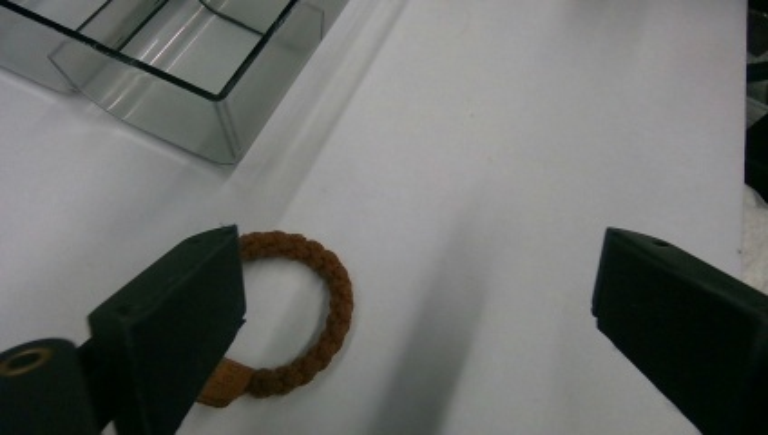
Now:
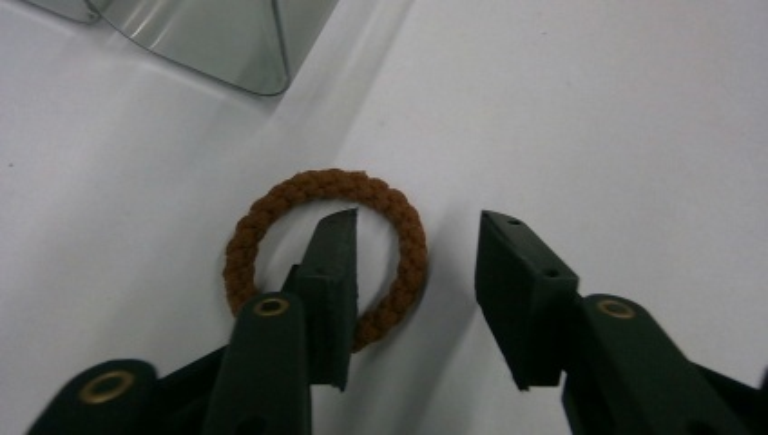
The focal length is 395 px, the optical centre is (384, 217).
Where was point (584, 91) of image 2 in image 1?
[503, 168]
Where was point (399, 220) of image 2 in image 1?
[331, 277]
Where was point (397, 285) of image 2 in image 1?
[323, 336]
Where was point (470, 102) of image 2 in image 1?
[403, 174]
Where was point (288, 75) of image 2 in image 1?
[241, 149]
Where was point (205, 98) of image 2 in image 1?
[168, 163]
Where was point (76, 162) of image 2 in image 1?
[45, 216]
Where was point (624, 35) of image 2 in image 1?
[540, 121]
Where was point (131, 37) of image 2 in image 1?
[107, 109]
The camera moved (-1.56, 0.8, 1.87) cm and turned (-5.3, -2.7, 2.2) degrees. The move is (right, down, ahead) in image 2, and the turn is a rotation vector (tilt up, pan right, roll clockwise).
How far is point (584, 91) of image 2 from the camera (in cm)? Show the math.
Match in image 1: (503, 168)
Lens distortion: small
With the camera's turn undone = (503, 168) rotated by (5.3, 2.7, -2.2) degrees = (523, 124)
Shift in x = 523 − 584 = -61 px
Pixels from centre = 523 − 384 = 139 px
Depth = (focal length × move right − pixels from centre × move ahead) / shift = (395 × (-1.56) − 139 × 1.87) / (-61) = (-616.2 − 259.93) / (-61) = -876.13 / (-61) = 14.4 cm
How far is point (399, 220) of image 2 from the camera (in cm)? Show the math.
Match in image 1: (331, 277)
Lens distortion: small
With the camera's turn undone = (331, 277) rotated by (5.3, 2.7, -2.2) degrees = (352, 241)
Shift in x = 352 − 399 = -47 px
Pixels from centre = 352 − 384 = -32 px
Depth = (focal length × move right − pixels from centre × move ahead) / shift = (395 × (-1.56) − (-32) × 1.87) / (-47) = (-616.2 − (-59.84)) / (-47) = -556.36 / (-47) = 11.8 cm
